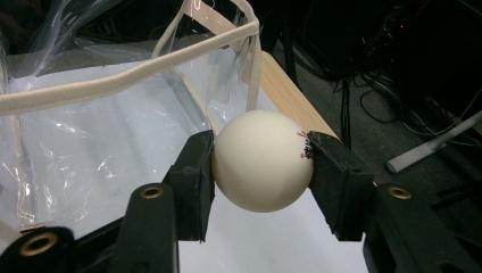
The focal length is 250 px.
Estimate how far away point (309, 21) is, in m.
1.48
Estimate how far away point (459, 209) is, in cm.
121.2
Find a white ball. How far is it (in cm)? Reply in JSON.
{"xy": [262, 160], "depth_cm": 8.4}
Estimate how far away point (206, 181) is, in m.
0.08
